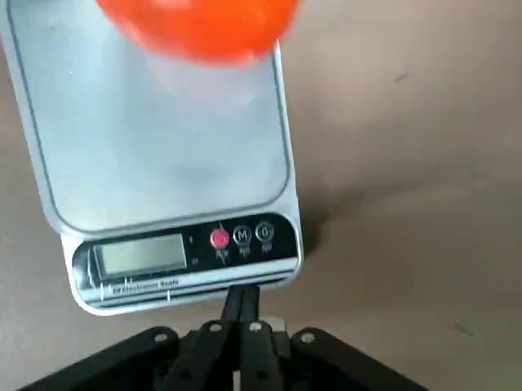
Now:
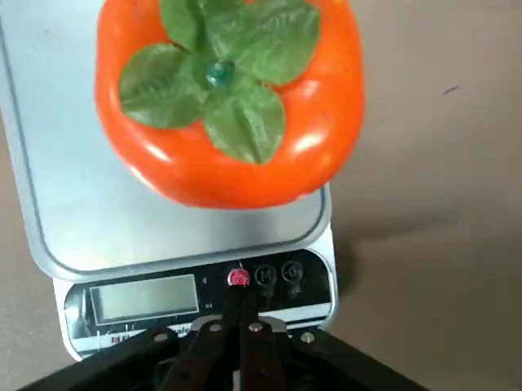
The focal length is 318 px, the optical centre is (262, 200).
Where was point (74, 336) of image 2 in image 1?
[81, 288]
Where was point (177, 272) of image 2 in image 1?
[167, 232]
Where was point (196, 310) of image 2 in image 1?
[184, 265]
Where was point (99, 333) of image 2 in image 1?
[103, 286]
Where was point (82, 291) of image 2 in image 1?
[88, 249]
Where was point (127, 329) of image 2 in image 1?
[126, 282]
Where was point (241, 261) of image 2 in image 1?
[221, 222]
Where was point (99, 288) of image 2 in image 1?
[102, 247]
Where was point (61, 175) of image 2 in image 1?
[68, 150]
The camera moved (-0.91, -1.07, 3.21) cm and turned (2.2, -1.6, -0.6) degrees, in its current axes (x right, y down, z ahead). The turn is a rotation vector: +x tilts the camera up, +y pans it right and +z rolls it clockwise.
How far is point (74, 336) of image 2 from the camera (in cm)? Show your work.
Match in image 1: (81, 288)
Lens distortion: small
Without the rotation = (81, 288) rotated by (-2.2, 1.6, 0.6) degrees = (90, 298)
Disparity in y = 298 − 336 = -38 px
Pixels from centre = 298 − 200 = 98 px
Depth = (focal length × move down − pixels from centre × move ahead) / disparity = (318 × (-1.07) − 98 × 3.21) / (-38) = (-340.26 − 314.58) / (-38) = -654.84 / (-38) = 17.2 cm
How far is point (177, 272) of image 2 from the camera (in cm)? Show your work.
Match in image 1: (167, 232)
Lens distortion: small
Without the rotation = (167, 232) rotated by (-2.2, 1.6, 0.6) degrees = (176, 243)
Disparity in y = 243 − 272 = -29 px
Pixels from centre = 243 − 200 = 43 px
Depth = (focal length × move down − pixels from centre × move ahead) / disparity = (318 × (-1.07) − 43 × 3.21) / (-29) = (-340.26 − 138.03) / (-29) = -478.29 / (-29) = 16.5 cm
